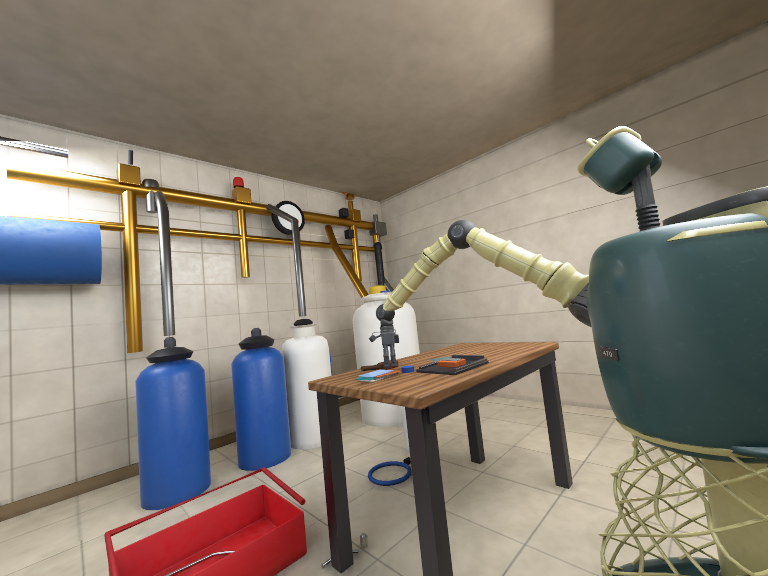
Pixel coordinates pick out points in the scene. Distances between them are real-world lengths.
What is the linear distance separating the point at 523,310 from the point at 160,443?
3232mm

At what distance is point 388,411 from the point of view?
301.8 centimetres

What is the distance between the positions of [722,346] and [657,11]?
2.51 m

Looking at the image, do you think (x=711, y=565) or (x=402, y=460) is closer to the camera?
(x=711, y=565)

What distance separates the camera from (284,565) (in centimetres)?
139.4

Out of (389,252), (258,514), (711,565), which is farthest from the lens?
(389,252)

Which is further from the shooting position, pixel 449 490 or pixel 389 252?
pixel 389 252

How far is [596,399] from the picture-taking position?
292.5 cm

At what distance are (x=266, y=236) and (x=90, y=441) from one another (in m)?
2.23

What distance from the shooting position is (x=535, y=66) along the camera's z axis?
7.788 ft

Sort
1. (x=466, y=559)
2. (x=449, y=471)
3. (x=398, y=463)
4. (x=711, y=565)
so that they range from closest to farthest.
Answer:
(x=711, y=565), (x=466, y=559), (x=449, y=471), (x=398, y=463)

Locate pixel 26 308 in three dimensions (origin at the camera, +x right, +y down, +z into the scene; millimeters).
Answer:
(-2477, 142, 2250)

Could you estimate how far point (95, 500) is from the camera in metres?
2.19

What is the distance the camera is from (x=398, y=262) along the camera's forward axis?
462.6cm

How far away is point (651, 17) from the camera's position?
2049mm

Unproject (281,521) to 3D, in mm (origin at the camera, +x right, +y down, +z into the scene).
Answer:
(-517, 1178, 1639)

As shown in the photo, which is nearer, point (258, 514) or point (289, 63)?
point (258, 514)

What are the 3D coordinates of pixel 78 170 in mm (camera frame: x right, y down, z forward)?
(-2385, -917, 2535)

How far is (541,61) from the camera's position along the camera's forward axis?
2330mm

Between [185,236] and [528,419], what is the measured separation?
3.43 metres

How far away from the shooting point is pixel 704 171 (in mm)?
2407

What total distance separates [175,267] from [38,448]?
1.53 m

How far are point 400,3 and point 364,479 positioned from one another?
2.82 meters
